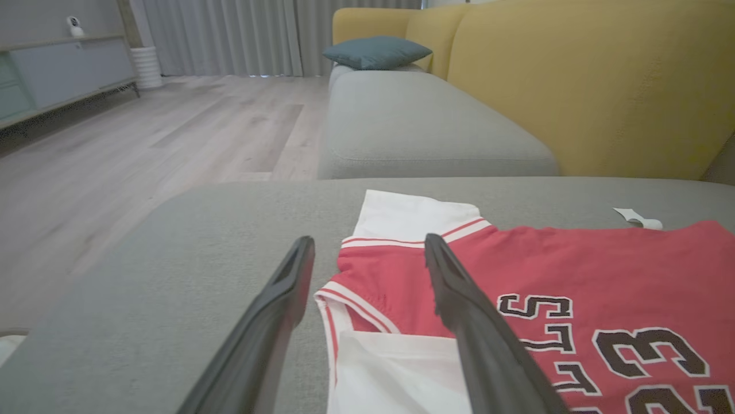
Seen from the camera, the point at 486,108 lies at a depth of 88 centimetres.
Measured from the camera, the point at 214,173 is 123 centimetres away.
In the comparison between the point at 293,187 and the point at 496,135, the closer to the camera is the point at 293,187.
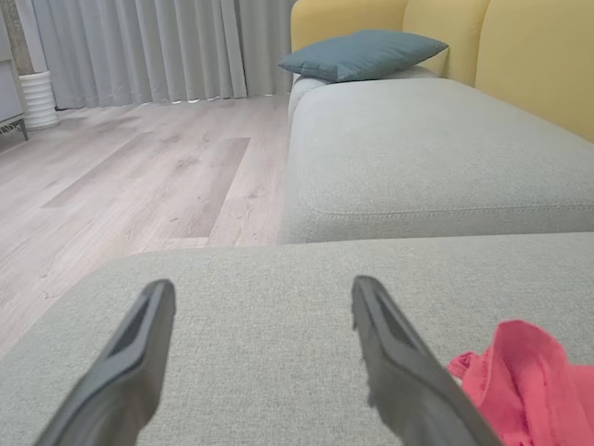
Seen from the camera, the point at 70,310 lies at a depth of 40 centimetres.
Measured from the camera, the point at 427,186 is 67 centimetres away.
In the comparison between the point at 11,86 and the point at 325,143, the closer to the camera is the point at 325,143.
